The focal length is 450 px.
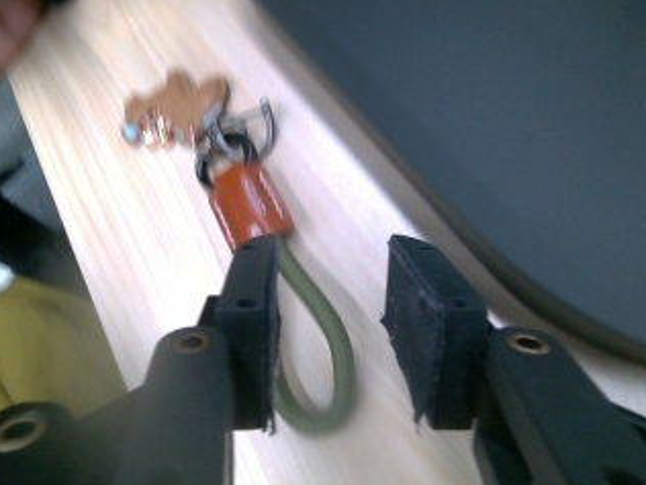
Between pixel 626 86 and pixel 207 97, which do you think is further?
pixel 207 97

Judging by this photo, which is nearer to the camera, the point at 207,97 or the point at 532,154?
the point at 532,154

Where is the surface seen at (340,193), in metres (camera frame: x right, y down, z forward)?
(0.006, -0.018, 0.163)

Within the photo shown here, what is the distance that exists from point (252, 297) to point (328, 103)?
120mm

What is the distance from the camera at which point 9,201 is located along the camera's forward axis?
411 mm

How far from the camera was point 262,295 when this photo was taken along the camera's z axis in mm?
77

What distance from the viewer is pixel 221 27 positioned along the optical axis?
20.8 cm

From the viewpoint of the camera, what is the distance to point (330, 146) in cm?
17.0

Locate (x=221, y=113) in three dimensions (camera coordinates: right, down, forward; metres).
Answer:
(-0.044, -0.056, 0.190)

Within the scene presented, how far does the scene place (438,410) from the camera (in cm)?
7.8

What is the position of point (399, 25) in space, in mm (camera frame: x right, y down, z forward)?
(30, -84, 175)

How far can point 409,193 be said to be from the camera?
15.5 centimetres

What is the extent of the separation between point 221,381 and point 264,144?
133 millimetres

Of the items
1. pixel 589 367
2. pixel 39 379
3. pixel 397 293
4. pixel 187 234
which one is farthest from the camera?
pixel 39 379

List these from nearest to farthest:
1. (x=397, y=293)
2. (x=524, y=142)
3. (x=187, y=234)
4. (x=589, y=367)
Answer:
(x=397, y=293), (x=589, y=367), (x=524, y=142), (x=187, y=234)

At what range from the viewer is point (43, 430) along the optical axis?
2.14 inches

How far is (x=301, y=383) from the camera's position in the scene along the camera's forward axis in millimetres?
146

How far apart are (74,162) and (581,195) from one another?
215 mm

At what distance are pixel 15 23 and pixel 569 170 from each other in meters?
0.298

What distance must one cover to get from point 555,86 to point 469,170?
3.8cm

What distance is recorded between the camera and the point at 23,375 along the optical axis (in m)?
0.219

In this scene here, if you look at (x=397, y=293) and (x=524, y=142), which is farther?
(x=524, y=142)

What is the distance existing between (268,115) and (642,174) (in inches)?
5.02
